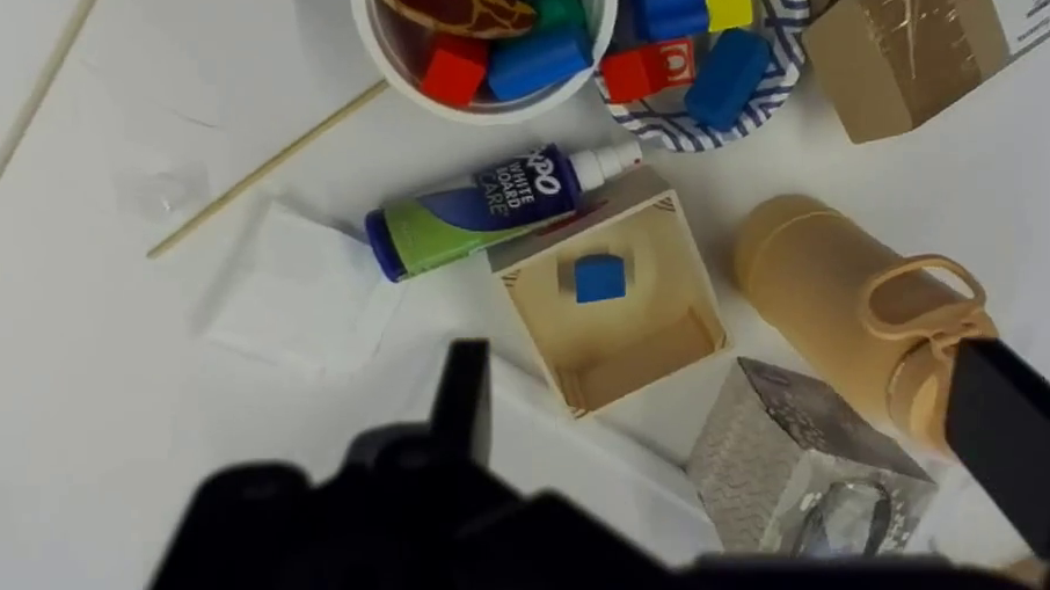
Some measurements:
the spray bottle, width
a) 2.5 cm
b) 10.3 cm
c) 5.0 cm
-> c
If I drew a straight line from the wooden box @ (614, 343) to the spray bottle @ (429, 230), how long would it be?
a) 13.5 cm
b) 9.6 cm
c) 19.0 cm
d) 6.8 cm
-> c
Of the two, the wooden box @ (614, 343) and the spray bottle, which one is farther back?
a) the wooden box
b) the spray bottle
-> a
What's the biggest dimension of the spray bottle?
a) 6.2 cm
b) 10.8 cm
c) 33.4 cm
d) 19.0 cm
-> d
